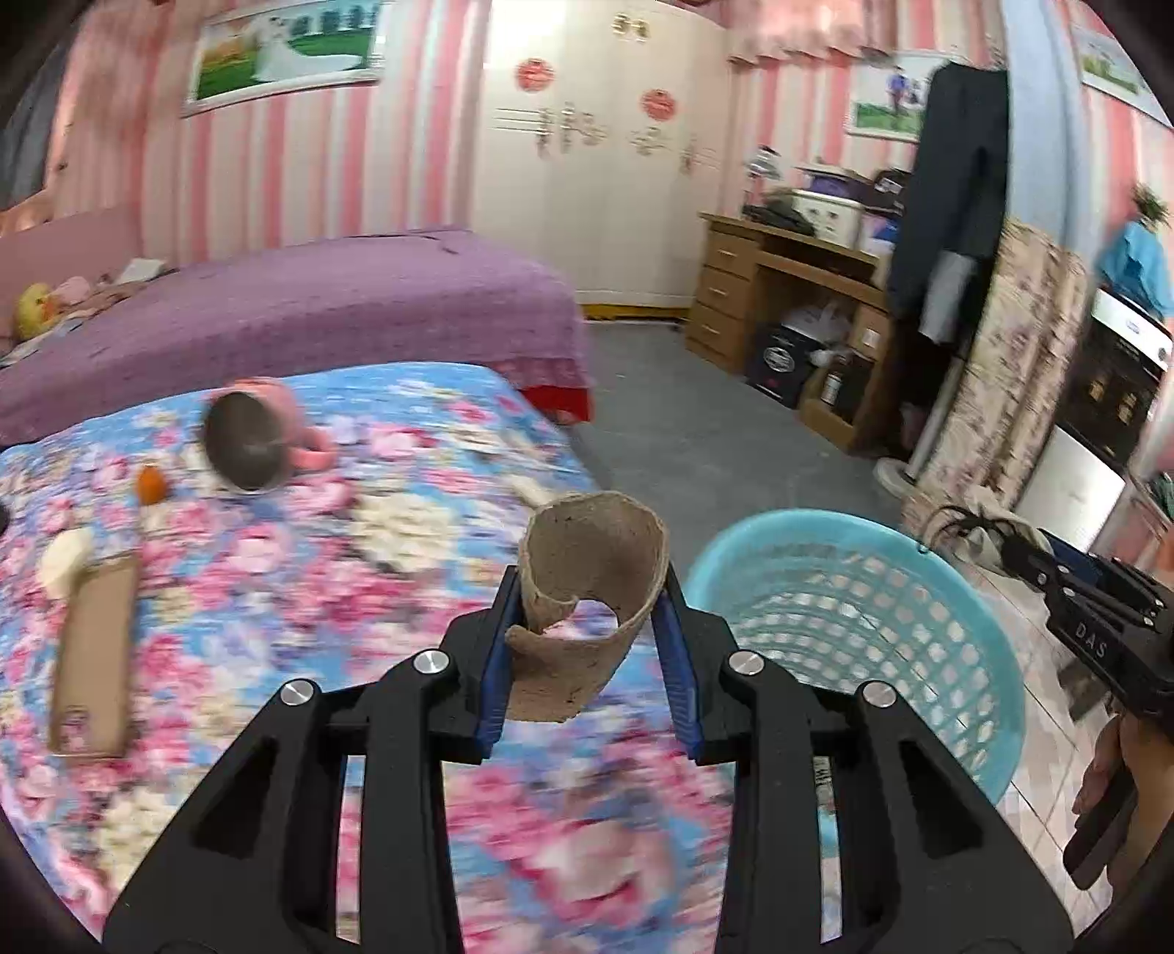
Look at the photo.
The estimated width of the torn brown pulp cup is 3 centimeters.
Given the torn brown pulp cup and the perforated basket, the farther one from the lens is the perforated basket.
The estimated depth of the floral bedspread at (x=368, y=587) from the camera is 21 centimeters.
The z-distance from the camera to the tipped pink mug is 28 centimeters.
